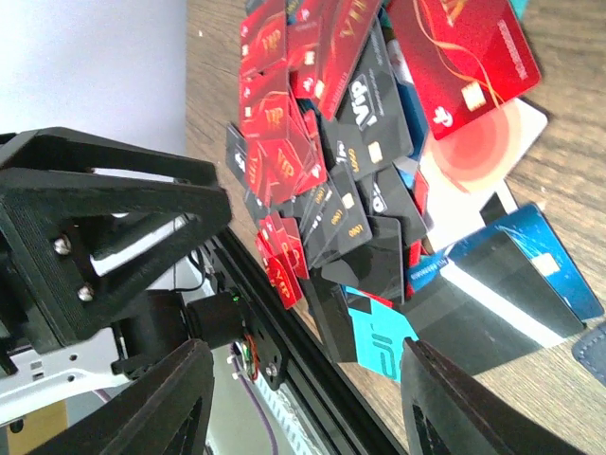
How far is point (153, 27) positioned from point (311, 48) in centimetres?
36.1

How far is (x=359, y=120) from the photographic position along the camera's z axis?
0.234 metres

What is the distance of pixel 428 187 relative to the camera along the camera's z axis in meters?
0.208

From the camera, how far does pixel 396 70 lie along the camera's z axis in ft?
0.694

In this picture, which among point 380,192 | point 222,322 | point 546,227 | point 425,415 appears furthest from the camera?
point 222,322

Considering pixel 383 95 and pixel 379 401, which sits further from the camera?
pixel 379 401

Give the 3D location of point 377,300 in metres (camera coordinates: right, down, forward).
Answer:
(0.053, 0.050, 0.255)

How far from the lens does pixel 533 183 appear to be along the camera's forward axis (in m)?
0.164

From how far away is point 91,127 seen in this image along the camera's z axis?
21.39 inches

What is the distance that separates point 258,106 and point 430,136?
184 millimetres

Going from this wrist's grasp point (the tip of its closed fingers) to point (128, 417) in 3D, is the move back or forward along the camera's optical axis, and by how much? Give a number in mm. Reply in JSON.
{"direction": "back", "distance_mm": 38}

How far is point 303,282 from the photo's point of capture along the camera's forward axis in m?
0.334

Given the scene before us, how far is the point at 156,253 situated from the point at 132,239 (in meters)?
0.048

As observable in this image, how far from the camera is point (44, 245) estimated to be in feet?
0.401

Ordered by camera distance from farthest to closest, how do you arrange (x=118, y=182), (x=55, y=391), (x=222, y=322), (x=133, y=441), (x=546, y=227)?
(x=222, y=322) > (x=55, y=391) > (x=546, y=227) > (x=118, y=182) > (x=133, y=441)

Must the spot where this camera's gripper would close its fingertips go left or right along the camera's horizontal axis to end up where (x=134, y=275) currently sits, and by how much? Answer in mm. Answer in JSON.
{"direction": "left", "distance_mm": 68}

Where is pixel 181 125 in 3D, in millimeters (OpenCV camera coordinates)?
(-198, -168, 609)

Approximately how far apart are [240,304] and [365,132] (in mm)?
283

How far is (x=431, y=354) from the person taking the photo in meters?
0.082

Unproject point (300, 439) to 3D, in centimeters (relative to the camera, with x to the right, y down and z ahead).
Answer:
(-0.1, 23.1, 40.1)

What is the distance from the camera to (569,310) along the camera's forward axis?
0.522 feet

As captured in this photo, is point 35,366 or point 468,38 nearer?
point 468,38

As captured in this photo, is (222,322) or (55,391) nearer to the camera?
(55,391)

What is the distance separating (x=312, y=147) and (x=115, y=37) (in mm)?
397

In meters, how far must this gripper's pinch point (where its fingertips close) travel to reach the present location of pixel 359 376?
0.223

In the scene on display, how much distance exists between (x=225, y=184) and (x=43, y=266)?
342 millimetres

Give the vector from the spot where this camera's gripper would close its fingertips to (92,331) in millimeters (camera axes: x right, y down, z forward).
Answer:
(-82, 6, 46)
